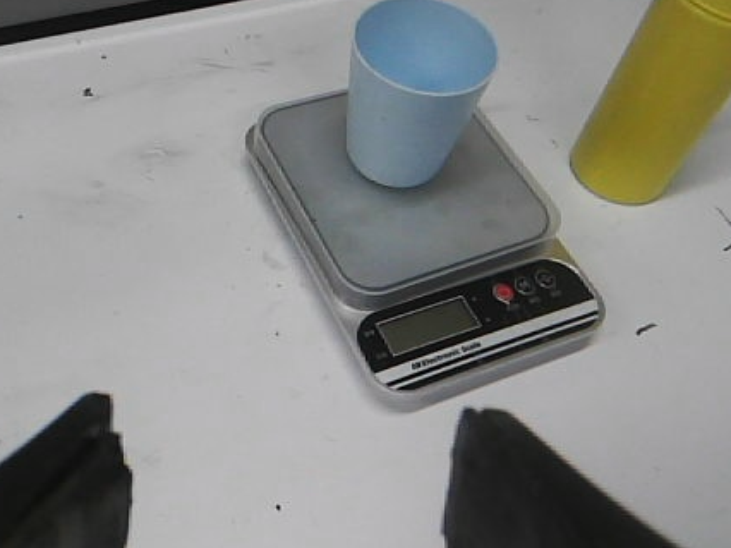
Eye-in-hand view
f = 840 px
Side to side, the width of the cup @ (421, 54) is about 0.069 metres.
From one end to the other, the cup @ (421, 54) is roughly 0.099 metres.
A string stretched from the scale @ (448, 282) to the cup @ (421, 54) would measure 0.124 metres.
